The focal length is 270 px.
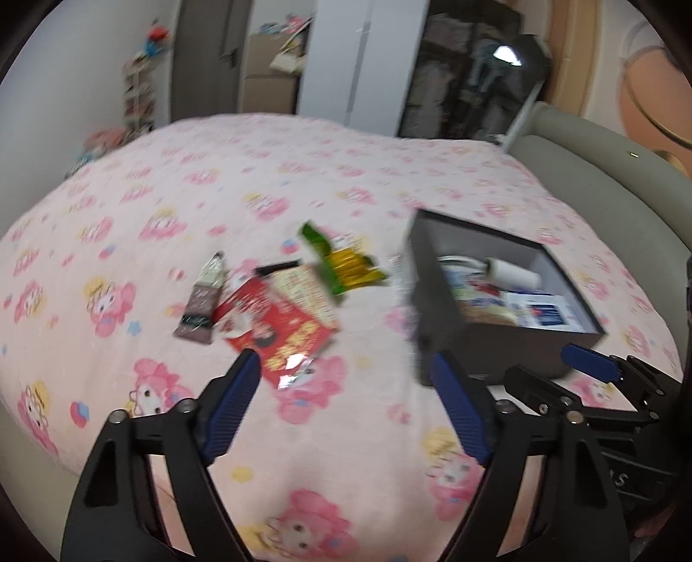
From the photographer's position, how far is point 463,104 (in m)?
1.60

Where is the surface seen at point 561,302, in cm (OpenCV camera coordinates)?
(36.4, 3.6, 33.6)

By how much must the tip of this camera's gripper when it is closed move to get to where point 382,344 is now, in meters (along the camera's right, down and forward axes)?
(0.045, 0.040, 0.176)

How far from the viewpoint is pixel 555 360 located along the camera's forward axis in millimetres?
267

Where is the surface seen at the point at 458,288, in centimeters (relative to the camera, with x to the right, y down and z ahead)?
(16.7, 1.0, 36.5)

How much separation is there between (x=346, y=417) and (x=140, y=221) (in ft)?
1.51

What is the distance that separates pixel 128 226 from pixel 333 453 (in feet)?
1.56

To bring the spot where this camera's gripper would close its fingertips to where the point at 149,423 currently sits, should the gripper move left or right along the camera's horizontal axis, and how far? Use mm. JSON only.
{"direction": "left", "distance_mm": 61}

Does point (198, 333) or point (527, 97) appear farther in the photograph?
point (527, 97)

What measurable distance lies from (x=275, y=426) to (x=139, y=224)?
0.41 m

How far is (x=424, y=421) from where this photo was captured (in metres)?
0.24

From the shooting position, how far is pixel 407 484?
0.19 m

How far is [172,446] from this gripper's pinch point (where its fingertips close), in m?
0.09

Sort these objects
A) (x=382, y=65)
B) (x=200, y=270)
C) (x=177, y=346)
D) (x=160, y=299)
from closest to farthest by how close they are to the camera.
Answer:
(x=177, y=346) → (x=160, y=299) → (x=200, y=270) → (x=382, y=65)

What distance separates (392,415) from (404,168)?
82.5 centimetres

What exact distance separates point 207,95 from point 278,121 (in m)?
1.79

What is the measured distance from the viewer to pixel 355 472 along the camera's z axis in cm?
19.3

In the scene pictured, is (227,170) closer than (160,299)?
No

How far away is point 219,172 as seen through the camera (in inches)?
21.84

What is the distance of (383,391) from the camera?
0.858ft

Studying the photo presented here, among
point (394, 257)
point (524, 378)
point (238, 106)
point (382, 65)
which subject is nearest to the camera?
point (524, 378)

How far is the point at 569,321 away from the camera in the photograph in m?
0.30

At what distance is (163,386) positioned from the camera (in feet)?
0.68

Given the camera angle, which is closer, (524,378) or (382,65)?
(524,378)

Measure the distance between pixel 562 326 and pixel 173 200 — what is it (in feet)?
2.37

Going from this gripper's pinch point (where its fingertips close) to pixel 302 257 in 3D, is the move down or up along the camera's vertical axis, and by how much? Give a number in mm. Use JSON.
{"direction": "up", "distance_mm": 71}

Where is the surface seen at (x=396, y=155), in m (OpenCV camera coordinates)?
(0.209, -0.504, 0.966)
